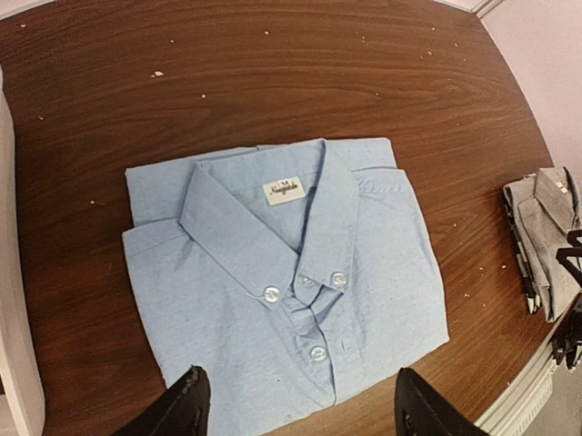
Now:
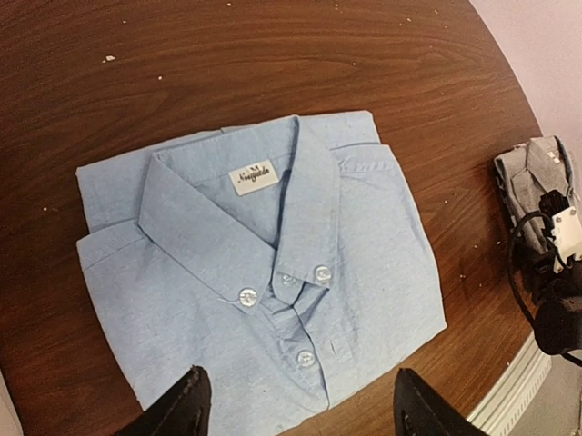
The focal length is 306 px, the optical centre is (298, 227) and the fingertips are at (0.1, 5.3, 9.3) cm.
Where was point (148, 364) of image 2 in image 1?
[177, 346]
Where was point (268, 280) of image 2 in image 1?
[290, 281]
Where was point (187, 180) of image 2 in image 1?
[226, 188]
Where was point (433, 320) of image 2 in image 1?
[436, 331]
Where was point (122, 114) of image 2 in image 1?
[167, 125]
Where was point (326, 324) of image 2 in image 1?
[339, 325]
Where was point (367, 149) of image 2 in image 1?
[385, 172]
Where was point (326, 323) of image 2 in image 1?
[339, 324]
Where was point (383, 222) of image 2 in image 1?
[395, 239]
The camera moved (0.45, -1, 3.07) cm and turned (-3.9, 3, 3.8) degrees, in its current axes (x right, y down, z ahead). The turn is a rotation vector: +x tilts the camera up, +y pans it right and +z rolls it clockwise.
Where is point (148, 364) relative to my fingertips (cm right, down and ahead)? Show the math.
Match in image 1: (177, 346)
Lens distortion: too large to triangulate
Depth: about 16.6 cm
Right of the camera: about -9.6 cm
Down from the camera: about 8.8 cm
From the fingertips = (right, down, depth) - fingertips = (-9.6, 8.8, 16.6) - (0.1, 5.3, 9.3) = (-9.7, 3.5, 7.3) cm
If I closed now, would that point be between the fingertips? no
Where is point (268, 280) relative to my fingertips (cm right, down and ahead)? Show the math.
Match in image 1: (290, 281)
Lens distortion: small
Corrected for the turn = (290, 281) rotated by (3.9, -3, -3.8) degrees = (277, 261)
Parallax in y = 261 - 280 = -19 px
Pixels from centre = 261 - 227 = 34 px
Depth = (focal length * move down - pixels from centre * move ahead) / parallax = (306 * (-1) - 34 * 3.07) / (-19) = (-306 - 104.38) / (-19) = -410.38 / (-19) = 21.6 cm
Right of the camera = (x - centre x) * depth / focal length = (268 - 298) * 21.6 / 306 = -2.1 cm
Down from the camera = (y - centre y) * depth / focal length = (280 - 227) * 21.6 / 306 = 3.7 cm
From the fingertips = (right, down, depth) - fingertips = (-2.1, 3.7, 21.6) - (0.1, 5.3, 9.3) = (-2.2, -1.6, 12.3) cm
If I closed now, would that point be between the fingertips? no
